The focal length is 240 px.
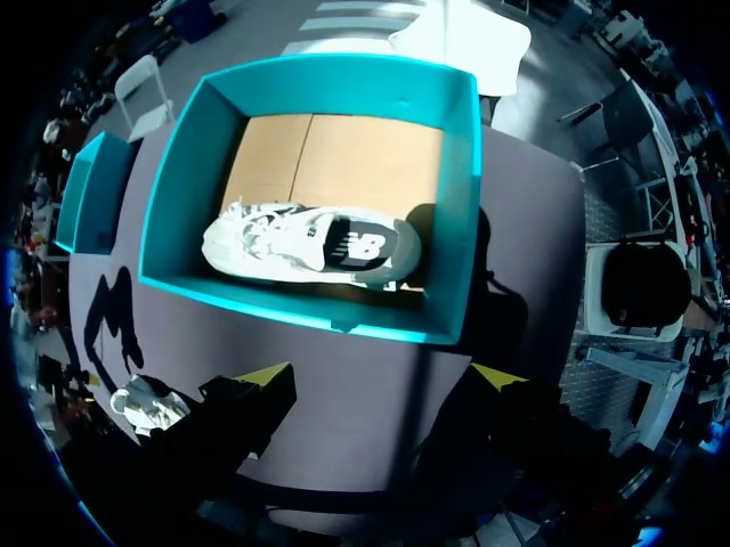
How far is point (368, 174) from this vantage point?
31.9cm

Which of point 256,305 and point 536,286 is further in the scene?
point 536,286

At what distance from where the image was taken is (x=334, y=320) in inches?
7.54

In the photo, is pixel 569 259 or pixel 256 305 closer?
pixel 256 305

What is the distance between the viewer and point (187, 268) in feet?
0.907

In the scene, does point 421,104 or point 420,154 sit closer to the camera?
point 421,104

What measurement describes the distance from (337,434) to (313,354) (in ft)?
0.489

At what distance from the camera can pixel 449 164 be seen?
26.7cm

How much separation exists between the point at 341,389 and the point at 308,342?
3.41 inches

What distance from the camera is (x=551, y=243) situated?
336 mm

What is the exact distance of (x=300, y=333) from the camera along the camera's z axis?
12.89 inches

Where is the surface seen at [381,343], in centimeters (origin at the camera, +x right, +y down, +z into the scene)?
(0.0, 8.9, 33.1)

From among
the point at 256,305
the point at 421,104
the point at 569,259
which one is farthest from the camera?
the point at 569,259

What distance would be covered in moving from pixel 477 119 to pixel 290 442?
0.538m

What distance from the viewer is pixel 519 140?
32.9 cm

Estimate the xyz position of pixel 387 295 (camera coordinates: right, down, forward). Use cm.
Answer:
(0.8, 2.1, 32.5)

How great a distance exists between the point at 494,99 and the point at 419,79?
4.595ft

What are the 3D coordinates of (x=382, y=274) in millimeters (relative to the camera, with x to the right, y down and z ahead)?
(1, -6, 238)

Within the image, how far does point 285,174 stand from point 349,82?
165 millimetres

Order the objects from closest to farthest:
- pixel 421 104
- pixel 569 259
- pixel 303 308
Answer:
pixel 303 308 → pixel 421 104 → pixel 569 259

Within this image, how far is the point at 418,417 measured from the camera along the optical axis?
0.337 meters

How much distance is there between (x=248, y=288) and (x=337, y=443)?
28.9cm

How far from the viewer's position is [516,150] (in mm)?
329
